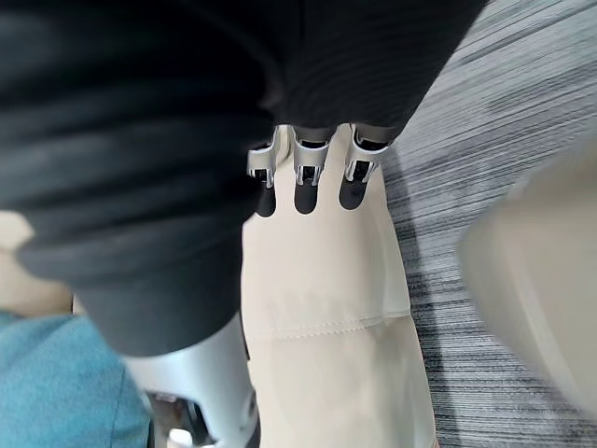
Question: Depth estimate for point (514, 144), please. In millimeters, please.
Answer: Around 513 millimeters.

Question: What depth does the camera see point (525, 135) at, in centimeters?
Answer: Around 50.5 centimeters.

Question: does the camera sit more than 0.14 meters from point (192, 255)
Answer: No

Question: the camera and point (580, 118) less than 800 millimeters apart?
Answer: Yes

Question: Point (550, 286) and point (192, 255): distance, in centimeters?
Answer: Straight line: 14.0 centimeters.

